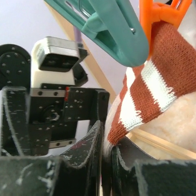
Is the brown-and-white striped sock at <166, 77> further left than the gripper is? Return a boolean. False
